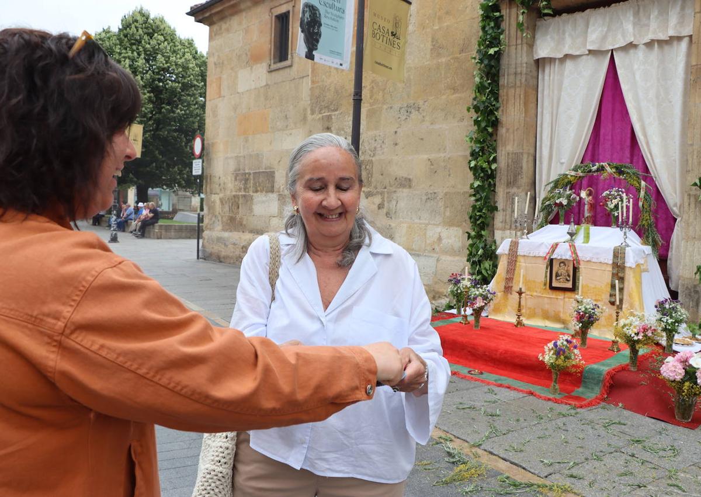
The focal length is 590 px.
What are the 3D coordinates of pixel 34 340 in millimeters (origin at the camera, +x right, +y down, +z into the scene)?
(-518, 151, 968)

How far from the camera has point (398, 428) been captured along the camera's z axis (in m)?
1.97

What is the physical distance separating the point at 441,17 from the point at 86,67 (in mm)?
8415

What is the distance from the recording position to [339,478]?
1938 millimetres

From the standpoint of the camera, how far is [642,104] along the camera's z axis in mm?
7055

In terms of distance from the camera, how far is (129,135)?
1.33 metres

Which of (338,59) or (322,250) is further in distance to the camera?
(338,59)

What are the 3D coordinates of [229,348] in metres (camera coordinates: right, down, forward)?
(-0.22, 0.18, 1.08)

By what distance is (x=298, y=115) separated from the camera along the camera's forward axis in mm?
12031

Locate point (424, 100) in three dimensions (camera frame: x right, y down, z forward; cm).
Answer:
(114, -225, 900)

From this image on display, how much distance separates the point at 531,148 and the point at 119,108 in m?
7.55

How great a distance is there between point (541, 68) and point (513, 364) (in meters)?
4.37

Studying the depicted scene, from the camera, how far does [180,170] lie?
32625 mm

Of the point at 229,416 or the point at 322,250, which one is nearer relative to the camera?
the point at 229,416

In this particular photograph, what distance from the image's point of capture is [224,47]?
1438 centimetres

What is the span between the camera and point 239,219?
13898 millimetres

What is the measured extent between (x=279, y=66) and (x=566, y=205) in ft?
24.7

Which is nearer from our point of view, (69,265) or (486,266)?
(69,265)

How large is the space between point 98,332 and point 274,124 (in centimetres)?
1213

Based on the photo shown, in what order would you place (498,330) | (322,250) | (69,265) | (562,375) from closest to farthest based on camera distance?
(69,265) → (322,250) → (562,375) → (498,330)

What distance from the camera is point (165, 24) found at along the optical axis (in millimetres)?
32156

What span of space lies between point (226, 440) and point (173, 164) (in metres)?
32.1

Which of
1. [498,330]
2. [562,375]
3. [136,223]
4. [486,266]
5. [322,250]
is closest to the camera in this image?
[322,250]
